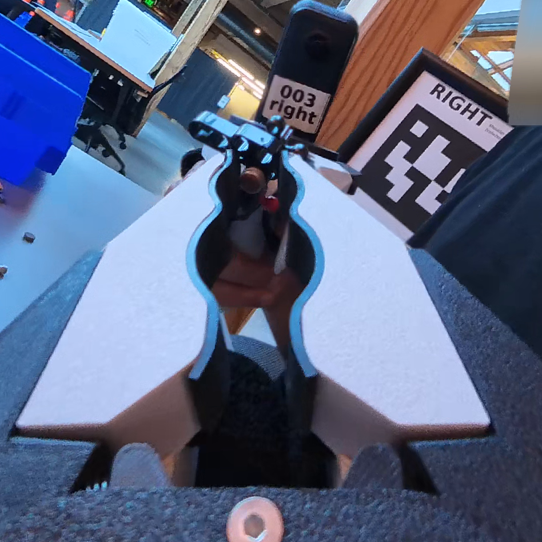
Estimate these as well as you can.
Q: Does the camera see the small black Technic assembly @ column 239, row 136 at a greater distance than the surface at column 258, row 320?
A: no
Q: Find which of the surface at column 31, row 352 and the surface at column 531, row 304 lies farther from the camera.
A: surface at column 531, row 304
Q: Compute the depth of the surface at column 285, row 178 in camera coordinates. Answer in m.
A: 0.124
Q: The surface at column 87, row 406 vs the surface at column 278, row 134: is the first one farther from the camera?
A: no
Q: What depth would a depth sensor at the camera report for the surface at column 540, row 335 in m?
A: 0.246
